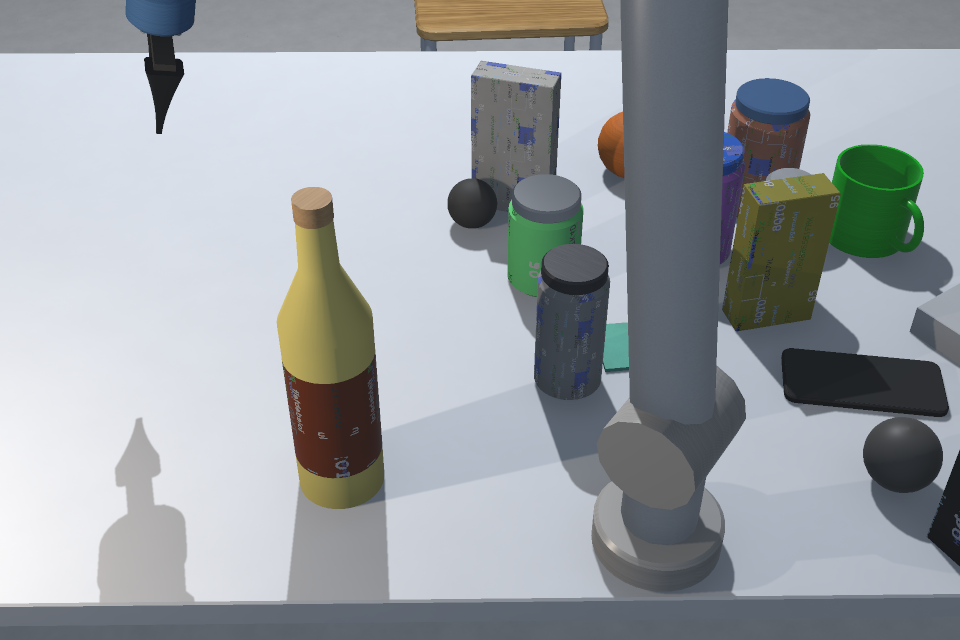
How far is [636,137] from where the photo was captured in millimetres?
746

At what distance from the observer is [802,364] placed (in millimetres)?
1162

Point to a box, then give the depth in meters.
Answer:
(513, 125), 1.297 meters

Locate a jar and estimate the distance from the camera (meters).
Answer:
[571,321], 1.064 meters

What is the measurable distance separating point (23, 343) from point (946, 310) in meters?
0.931

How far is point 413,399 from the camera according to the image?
1136mm

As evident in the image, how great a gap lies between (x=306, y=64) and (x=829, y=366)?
85.9 cm

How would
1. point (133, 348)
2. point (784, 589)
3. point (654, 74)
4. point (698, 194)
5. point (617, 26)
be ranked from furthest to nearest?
point (617, 26) > point (133, 348) > point (784, 589) > point (698, 194) > point (654, 74)

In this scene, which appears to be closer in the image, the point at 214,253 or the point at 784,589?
the point at 784,589

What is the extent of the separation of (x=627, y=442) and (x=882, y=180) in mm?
624

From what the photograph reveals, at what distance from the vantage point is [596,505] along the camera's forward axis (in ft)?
3.254

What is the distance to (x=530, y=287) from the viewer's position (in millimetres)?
1241

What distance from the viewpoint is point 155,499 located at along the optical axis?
1.039m

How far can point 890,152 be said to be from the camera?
4.316 ft

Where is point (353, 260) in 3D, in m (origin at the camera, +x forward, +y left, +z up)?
(1.303, 0.139, 0.066)

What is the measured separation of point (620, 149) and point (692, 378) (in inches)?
22.97

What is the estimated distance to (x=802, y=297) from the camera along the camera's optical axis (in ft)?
3.945

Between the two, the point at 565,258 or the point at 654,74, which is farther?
the point at 565,258

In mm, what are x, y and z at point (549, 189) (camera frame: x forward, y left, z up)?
(1210, -71, 134)
